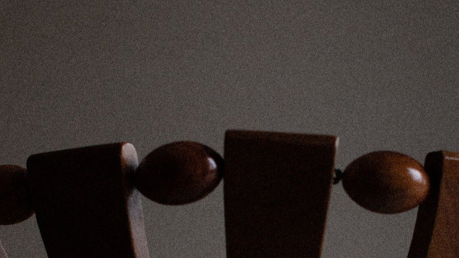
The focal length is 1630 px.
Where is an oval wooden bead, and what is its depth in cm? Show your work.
Pixel: (386, 182)
Opposite edges: (342, 178), (428, 186)
Apparent span = √((428 - 342)² + (186 - 178)²) = 86 px
Real span ≈ 2.8 cm
Distance from the camera = focal length × real span / apparent span = 1630 × 2.8 / 86 = 53.1 cm
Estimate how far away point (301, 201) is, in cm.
51.9
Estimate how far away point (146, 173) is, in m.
0.536
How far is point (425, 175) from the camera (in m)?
0.535
